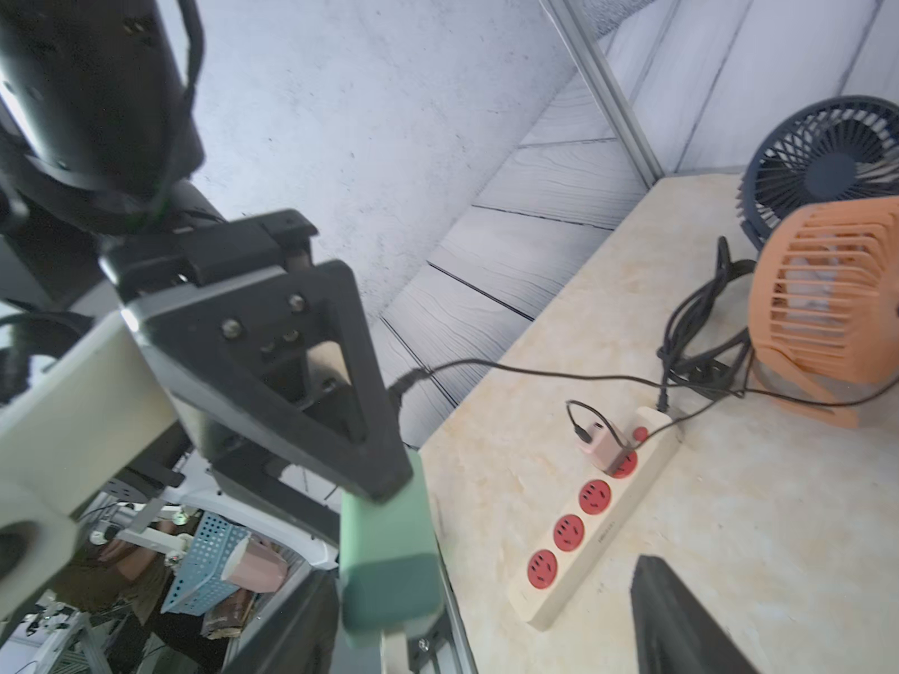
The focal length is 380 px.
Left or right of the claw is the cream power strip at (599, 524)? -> My answer: right.
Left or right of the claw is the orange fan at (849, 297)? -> My answer: right.
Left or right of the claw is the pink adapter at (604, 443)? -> My answer: right.
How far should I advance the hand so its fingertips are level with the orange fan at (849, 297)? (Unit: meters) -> Looks like 0.188 meters.
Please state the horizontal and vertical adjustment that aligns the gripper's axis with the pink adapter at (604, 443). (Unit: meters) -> To line the gripper up with the pink adapter at (604, 443) in its own frame, it should move 0.137 meters to the right and 0.152 meters down.
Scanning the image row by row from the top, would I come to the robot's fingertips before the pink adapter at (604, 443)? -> No.
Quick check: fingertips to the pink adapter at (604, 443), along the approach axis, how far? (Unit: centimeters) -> Looks like 24.5 centimeters.
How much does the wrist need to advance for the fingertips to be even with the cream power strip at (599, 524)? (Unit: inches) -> 8.3 inches more.
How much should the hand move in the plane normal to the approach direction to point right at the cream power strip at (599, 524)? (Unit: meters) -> The gripper should go 0.132 meters to the right and 0.220 meters down.
